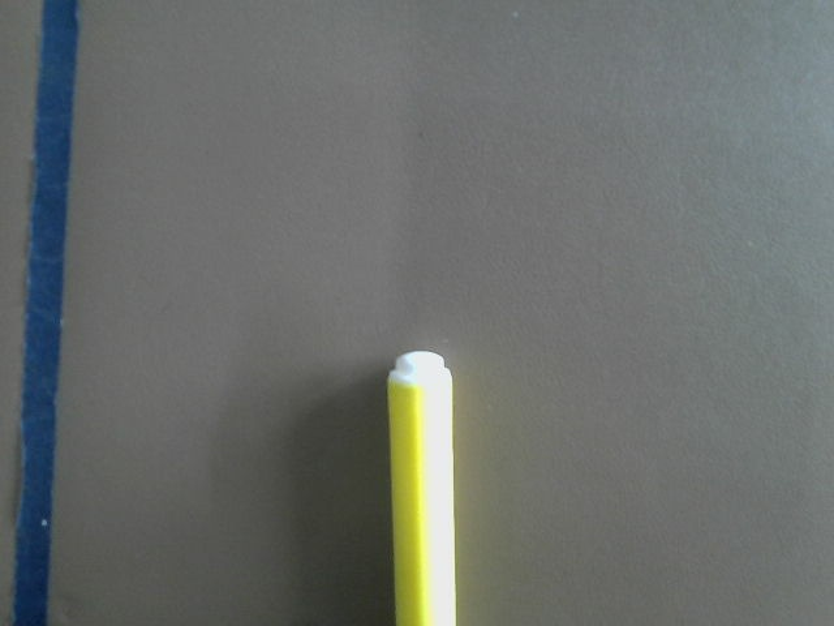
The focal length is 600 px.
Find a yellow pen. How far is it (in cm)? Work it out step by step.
Pixel: (421, 378)
Endpoints: (393, 489), (453, 488)
Apparent size = √((453 - 393)² + (489 - 488)²) = 60 px
True size ≈ 1.5 cm
Distance = focal length × true size / apparent size = 600 × 1.5 / 60 = 15.0 cm
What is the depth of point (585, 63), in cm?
15.3
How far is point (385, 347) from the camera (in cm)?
16.0
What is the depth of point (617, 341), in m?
0.158
